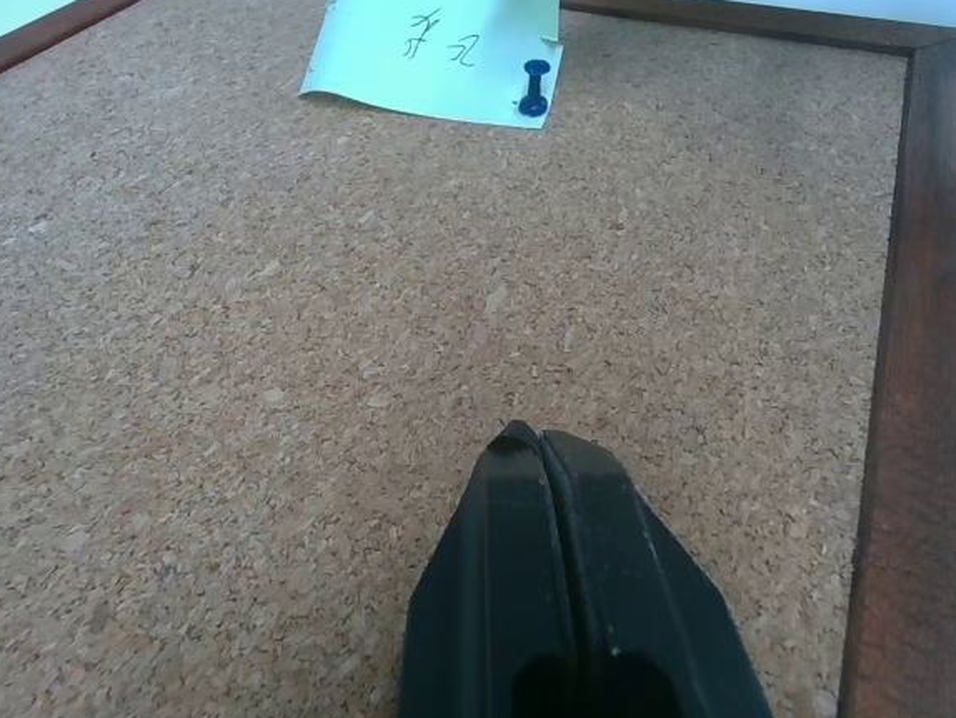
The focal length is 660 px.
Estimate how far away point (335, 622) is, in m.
0.09
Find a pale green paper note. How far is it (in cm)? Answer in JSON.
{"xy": [430, 54], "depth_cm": 18.9}
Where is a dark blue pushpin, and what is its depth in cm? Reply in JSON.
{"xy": [535, 104], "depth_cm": 17.1}
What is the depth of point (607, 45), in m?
0.20
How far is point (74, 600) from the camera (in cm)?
9.2
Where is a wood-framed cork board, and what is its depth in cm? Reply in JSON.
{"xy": [49, 583], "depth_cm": 9.4}
